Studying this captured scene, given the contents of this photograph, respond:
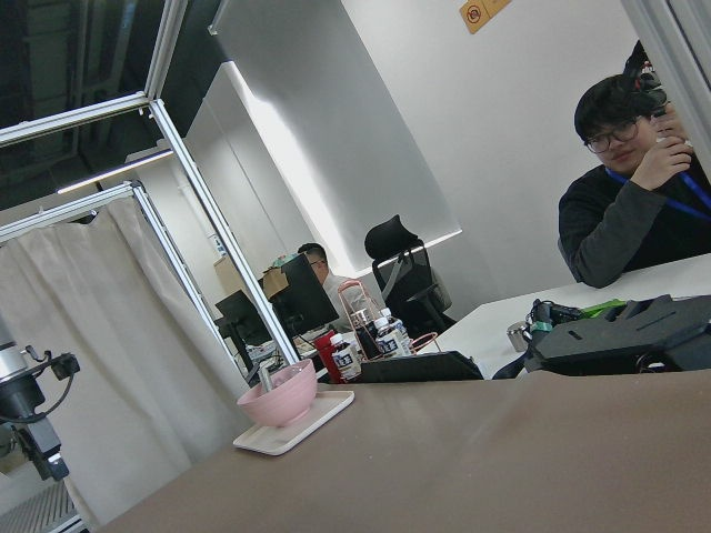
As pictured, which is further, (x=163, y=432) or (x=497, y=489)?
(x=163, y=432)

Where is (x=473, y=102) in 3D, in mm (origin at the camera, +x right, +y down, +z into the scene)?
(651, -905, 2864)

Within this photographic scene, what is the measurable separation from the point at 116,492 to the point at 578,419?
5.233 feet

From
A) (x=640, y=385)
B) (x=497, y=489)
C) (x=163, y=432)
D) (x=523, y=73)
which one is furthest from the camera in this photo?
(x=523, y=73)

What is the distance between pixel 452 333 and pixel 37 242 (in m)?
1.434

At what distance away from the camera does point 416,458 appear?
69.9 centimetres

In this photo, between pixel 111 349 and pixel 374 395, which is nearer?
pixel 374 395

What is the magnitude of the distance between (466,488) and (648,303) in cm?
39.9

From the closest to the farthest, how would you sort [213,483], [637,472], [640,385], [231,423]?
[637,472], [640,385], [213,483], [231,423]

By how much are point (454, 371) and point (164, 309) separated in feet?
4.309

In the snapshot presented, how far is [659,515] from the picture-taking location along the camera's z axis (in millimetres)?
395

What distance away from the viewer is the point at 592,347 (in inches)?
27.44

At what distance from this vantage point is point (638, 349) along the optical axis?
636mm

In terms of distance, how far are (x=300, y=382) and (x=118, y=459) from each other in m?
0.917

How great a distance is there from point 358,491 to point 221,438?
1.317 meters

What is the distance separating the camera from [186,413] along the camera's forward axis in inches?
72.23

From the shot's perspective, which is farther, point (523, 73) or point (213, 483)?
point (523, 73)

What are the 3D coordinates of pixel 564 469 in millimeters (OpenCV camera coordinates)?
(207, 203, 510)

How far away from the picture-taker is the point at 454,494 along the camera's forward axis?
56.8 cm

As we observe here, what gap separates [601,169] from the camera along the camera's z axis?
1.465 metres

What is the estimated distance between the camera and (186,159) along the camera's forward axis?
4.632ft

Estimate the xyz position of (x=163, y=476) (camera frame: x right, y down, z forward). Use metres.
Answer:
(-0.653, 0.718, 1.736)

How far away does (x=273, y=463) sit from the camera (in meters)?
0.982
